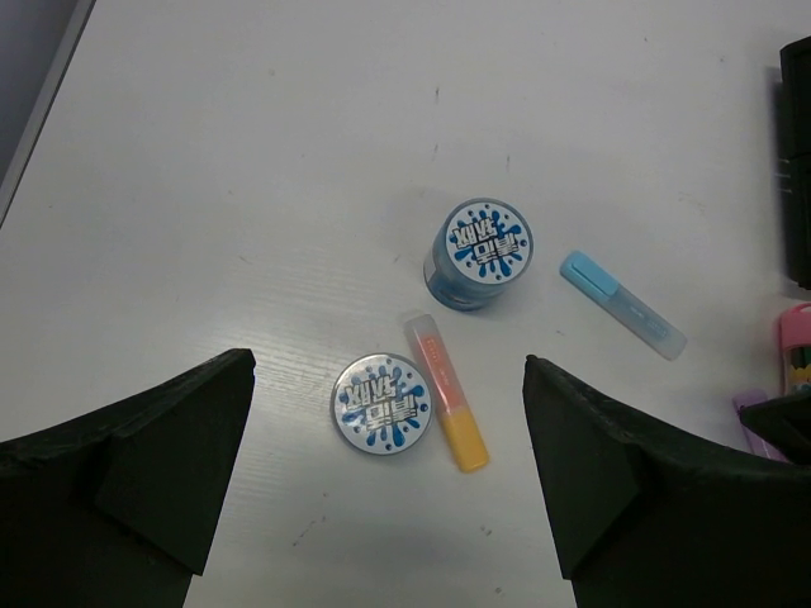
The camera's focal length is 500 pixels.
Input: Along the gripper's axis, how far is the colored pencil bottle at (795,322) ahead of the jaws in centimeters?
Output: For the fingertips to be even with the colored pencil bottle at (795,322), the arm must advance 17 cm.
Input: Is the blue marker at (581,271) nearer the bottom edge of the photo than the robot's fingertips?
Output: No.
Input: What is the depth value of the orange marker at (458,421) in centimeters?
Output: From the lens, the orange marker at (458,421) is about 36 cm away.
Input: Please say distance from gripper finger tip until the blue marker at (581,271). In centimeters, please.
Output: Straight-line range from the fingertips to the blue marker at (581,271): 29 cm.
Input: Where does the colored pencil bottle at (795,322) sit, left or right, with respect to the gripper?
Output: The lateral correction needed for the colored pencil bottle at (795,322) is to the right.
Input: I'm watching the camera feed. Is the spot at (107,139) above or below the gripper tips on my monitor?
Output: In the photo, the spot at (107,139) is above the gripper tips.
